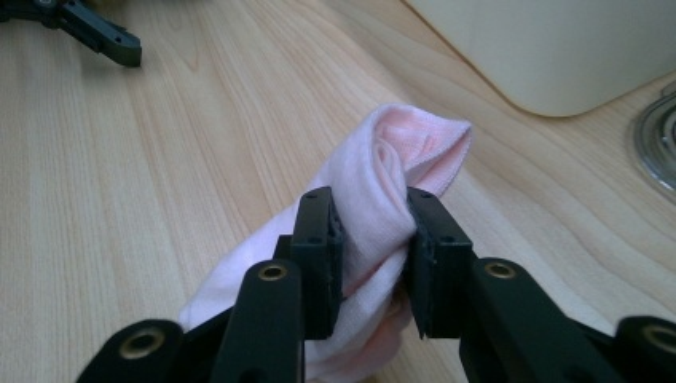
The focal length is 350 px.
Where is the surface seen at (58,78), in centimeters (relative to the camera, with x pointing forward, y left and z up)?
(22.7, 18.4, 7.4)

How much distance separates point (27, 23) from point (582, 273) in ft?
1.29

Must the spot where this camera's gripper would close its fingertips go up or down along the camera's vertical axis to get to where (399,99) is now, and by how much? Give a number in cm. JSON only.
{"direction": "up", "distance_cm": 5.4}

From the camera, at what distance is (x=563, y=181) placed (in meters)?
0.15

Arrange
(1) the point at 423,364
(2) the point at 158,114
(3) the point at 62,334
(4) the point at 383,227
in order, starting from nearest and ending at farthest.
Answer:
(4) the point at 383,227, (1) the point at 423,364, (3) the point at 62,334, (2) the point at 158,114

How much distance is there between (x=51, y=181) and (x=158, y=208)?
7.0 centimetres

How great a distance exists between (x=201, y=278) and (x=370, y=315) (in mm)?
89

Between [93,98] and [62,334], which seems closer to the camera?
[62,334]

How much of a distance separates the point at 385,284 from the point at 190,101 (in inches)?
6.61

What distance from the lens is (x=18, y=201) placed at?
0.582 feet

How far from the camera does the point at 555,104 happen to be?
5.91 inches

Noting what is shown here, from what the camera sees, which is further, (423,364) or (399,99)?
(399,99)

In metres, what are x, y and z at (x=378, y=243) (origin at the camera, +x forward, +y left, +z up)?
(0.084, -0.010, -0.013)

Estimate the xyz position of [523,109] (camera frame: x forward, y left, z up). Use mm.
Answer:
(167, -90, 40)

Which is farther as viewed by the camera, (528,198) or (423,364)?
(528,198)

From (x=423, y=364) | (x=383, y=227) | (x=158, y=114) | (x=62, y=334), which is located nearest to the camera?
(x=383, y=227)

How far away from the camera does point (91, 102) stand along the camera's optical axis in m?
0.21

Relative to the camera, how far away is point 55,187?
179 mm

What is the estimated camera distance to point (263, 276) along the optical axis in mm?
65

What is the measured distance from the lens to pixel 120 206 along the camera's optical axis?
16.8 centimetres

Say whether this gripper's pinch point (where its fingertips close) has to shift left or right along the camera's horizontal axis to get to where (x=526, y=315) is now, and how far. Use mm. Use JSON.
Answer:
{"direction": "right", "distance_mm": 21}

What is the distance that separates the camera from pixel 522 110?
167 millimetres

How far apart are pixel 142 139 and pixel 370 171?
6.07 inches

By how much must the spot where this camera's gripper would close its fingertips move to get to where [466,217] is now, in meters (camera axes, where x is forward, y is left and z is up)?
(0.031, -0.044, -0.004)

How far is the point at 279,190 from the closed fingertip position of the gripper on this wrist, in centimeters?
6.1

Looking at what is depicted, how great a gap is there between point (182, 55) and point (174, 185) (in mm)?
102

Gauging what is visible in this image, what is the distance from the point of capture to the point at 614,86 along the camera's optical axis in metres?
0.15
